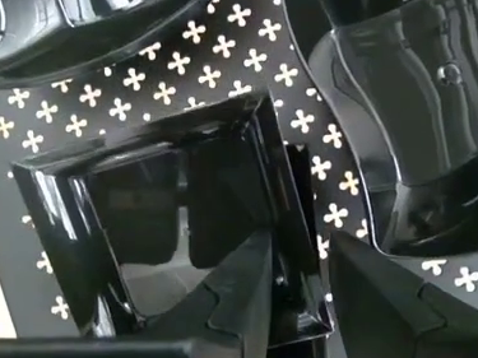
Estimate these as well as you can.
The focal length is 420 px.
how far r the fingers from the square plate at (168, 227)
4.2 centimeters.
